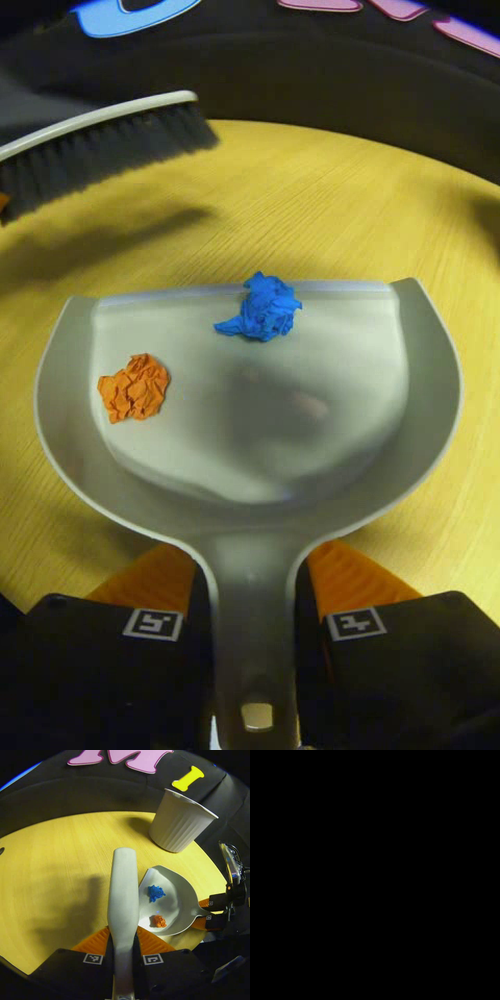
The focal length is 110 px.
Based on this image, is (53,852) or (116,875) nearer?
(116,875)

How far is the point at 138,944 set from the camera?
0.093 m

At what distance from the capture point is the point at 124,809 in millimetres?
464

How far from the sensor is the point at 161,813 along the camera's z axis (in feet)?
0.949

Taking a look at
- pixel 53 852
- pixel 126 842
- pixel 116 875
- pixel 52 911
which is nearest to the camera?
pixel 116 875

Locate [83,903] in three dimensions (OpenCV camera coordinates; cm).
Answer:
(-9.5, 7.5, 23.3)

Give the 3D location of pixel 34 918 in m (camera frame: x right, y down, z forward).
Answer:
(-0.213, 0.116, 0.177)

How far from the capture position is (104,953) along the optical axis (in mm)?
77

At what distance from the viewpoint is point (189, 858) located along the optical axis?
416mm

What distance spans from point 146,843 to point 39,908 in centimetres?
42.1

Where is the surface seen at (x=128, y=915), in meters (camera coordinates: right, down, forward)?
(0.004, 0.049, 0.109)

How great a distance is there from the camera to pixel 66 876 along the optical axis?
10.20 inches

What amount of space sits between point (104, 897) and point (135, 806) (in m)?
0.509

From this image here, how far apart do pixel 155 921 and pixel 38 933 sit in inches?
11.03

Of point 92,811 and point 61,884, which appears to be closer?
point 61,884

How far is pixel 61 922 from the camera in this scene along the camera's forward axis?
0.196 metres

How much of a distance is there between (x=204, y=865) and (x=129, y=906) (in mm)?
484

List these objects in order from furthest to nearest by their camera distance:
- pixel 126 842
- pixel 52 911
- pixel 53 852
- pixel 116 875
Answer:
1. pixel 126 842
2. pixel 53 852
3. pixel 52 911
4. pixel 116 875

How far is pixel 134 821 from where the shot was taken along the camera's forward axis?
0.480 meters

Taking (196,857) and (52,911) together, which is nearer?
(52,911)

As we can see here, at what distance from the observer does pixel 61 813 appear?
329 mm

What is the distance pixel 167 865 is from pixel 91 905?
28.0 centimetres

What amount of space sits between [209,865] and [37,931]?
71.8 cm
